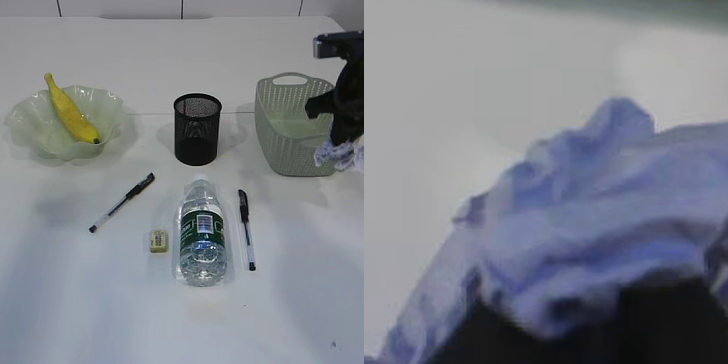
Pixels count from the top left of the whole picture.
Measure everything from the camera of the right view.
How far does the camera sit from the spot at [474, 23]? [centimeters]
Somewhere near 23.7cm.
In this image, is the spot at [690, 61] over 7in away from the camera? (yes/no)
yes
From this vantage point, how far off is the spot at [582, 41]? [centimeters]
Depth: 23.8cm.
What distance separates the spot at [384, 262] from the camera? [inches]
Depth: 9.9in.
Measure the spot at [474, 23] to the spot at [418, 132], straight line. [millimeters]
Straight line: 33mm.
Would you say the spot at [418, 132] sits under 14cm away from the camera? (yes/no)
no
